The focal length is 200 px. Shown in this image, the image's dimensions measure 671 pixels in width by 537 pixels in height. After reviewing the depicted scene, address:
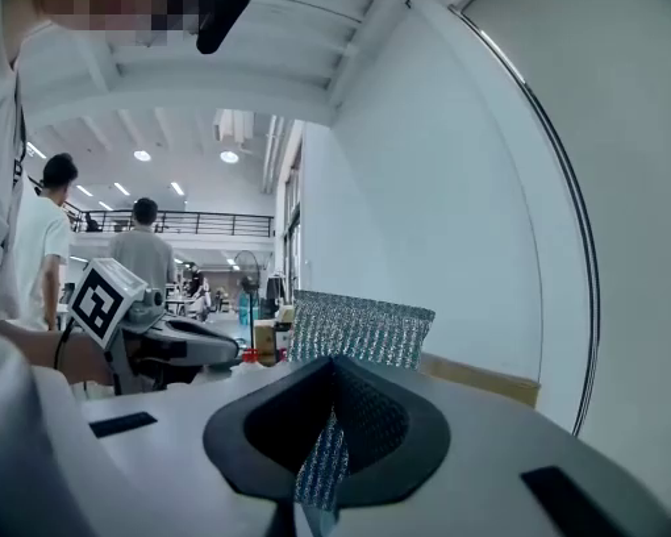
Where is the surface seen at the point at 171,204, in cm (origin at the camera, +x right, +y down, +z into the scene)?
(-413.9, -154.0, 408.2)

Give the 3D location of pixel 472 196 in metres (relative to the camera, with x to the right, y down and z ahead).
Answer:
(0.406, -0.208, 0.495)

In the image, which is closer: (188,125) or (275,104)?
(275,104)

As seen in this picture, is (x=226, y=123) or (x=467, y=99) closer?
(x=467, y=99)

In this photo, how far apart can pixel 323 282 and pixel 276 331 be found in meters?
1.018

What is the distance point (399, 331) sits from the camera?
11.5cm

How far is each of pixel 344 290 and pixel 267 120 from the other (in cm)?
413.9

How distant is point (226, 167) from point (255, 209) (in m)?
1.334

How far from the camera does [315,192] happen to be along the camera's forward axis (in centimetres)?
193.8

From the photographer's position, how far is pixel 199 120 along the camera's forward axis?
2978mm

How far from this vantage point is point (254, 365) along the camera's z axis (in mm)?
1155

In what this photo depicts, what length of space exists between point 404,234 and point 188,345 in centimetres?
77.2

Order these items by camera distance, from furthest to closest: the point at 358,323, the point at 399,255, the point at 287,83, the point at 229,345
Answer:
the point at 287,83 → the point at 399,255 → the point at 229,345 → the point at 358,323

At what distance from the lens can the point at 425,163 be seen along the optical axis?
25.94 inches

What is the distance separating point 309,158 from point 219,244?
3651 mm

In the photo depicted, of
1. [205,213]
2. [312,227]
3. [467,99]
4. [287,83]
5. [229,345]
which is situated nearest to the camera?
[229,345]

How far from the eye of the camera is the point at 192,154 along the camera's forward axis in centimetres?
381.7

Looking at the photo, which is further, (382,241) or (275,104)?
(275,104)

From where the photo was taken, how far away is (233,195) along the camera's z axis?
4.602m

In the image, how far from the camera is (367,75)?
1002mm

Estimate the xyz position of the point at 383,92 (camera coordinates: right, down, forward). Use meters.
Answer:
(0.264, -0.978, 0.863)

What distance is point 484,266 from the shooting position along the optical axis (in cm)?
47.0

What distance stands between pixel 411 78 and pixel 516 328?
1.077 m
